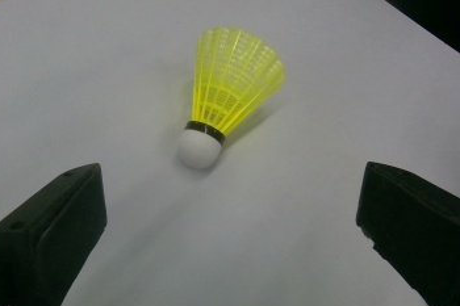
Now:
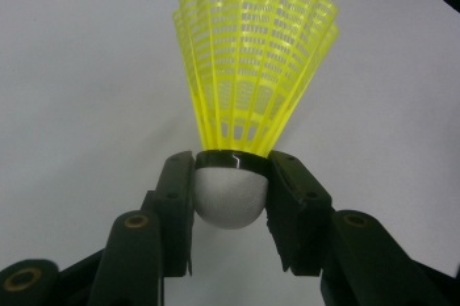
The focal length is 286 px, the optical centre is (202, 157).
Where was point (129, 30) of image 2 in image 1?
[148, 65]
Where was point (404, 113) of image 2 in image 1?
[399, 137]
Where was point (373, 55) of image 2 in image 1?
[369, 85]
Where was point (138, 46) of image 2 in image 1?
[156, 78]
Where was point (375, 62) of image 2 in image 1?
[371, 91]
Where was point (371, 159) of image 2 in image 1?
hidden
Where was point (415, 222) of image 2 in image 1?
hidden
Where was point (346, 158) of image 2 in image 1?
[345, 178]
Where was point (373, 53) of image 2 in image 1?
[369, 82]
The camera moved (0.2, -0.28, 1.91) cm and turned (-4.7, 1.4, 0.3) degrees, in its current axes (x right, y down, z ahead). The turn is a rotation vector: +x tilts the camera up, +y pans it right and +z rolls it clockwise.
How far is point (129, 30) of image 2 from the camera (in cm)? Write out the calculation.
Same point in image 1: (148, 65)
Lens distortion: small
Corrected for the turn = (148, 65) rotated by (4.7, -1.4, -0.3) degrees = (138, 38)
Disparity in x = 138 - 129 = 9 px, too small to triangulate
Depth ≈ 19.0 cm
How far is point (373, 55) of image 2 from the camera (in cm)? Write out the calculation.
Same point in image 1: (369, 85)
Lens distortion: small
Corrected for the turn = (369, 85) rotated by (4.7, -1.4, -0.3) degrees = (363, 60)
Disparity in x = 363 - 373 = -10 px
Pixels from centre = 363 - 202 = 161 px
Depth = (focal length × move right - pixels from centre × move ahead) / disparity = (286 × 0.2 - 161 × 1.91) / (-10) = (57.2 - 307.51) / (-10) = -250.31 / (-10) = 25.0 cm
